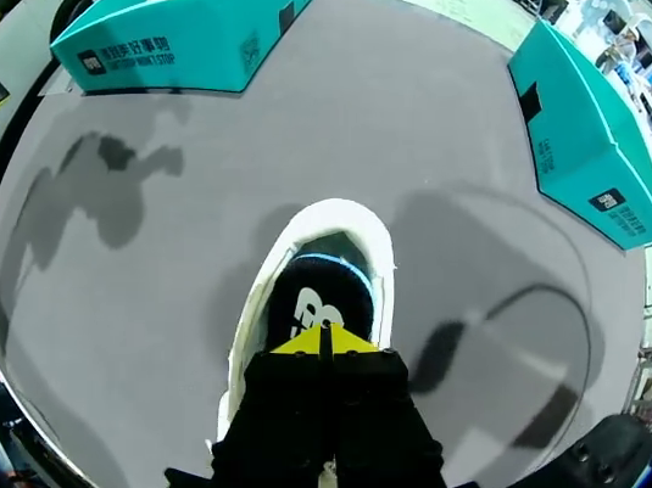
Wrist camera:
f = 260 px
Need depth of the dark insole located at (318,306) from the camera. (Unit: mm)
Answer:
About 133 mm from the camera.
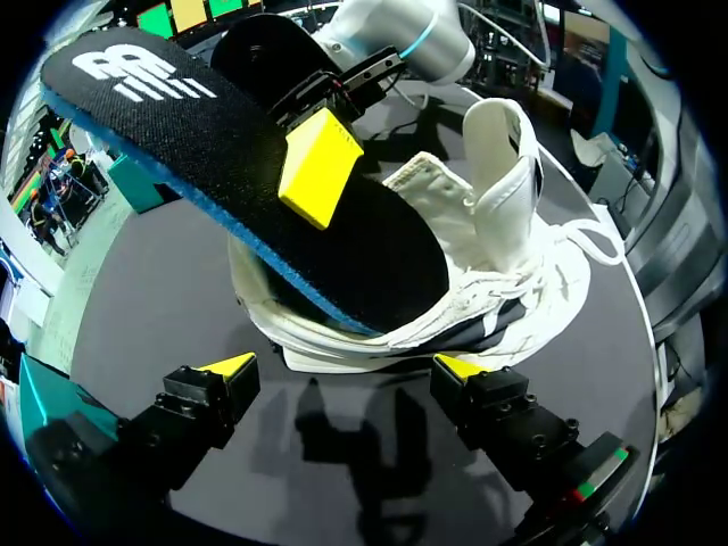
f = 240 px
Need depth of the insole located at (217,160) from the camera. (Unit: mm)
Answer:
About 49 mm from the camera.
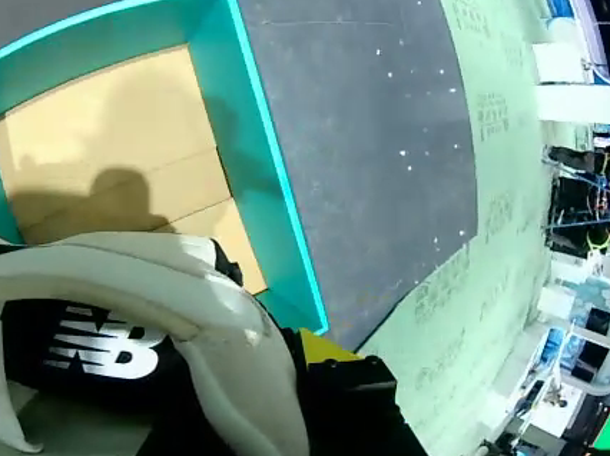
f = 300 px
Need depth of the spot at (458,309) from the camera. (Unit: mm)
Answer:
About 2330 mm from the camera.
